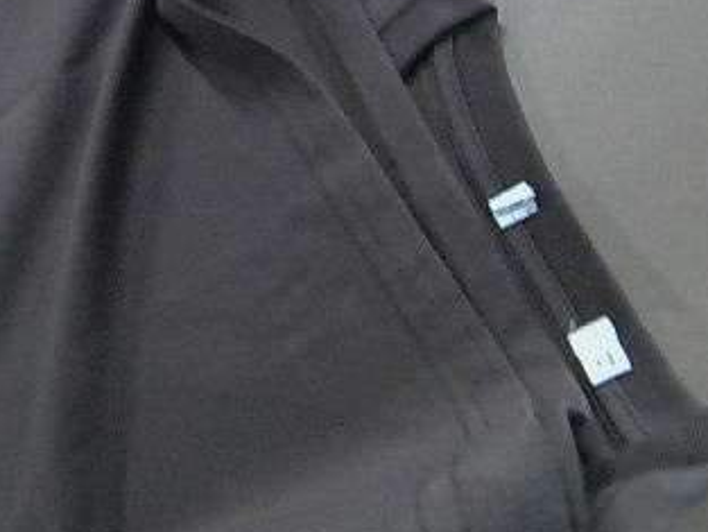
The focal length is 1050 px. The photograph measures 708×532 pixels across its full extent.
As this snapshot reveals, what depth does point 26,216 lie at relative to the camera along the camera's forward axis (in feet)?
1.24

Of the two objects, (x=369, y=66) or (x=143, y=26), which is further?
(x=143, y=26)

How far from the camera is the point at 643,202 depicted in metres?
0.33

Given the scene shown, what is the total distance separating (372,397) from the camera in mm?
333

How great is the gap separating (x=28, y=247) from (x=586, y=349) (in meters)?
0.20

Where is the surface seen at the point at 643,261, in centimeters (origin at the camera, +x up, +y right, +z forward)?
(0.2, 8.6, 32.5)

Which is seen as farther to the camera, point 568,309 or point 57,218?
point 57,218

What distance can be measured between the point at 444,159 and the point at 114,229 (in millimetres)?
119

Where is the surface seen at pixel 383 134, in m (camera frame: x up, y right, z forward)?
(0.043, 0.010, 0.346)

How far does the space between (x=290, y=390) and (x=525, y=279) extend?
8.2 cm

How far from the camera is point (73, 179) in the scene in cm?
37.4

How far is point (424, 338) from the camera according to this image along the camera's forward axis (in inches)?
13.07

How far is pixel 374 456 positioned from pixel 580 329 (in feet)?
0.24

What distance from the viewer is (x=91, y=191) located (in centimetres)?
36.6

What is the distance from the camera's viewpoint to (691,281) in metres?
0.32

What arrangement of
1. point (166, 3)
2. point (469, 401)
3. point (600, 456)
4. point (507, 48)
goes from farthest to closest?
point (166, 3)
point (507, 48)
point (469, 401)
point (600, 456)

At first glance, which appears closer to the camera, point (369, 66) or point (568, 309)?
point (568, 309)

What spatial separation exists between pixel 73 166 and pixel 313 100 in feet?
0.31

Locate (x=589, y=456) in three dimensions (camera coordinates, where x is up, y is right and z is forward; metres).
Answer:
(-0.052, 0.064, 0.301)

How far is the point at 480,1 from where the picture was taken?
1.134 ft

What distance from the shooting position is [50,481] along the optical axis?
352 millimetres

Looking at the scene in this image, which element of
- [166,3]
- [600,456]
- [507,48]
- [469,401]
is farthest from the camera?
[166,3]
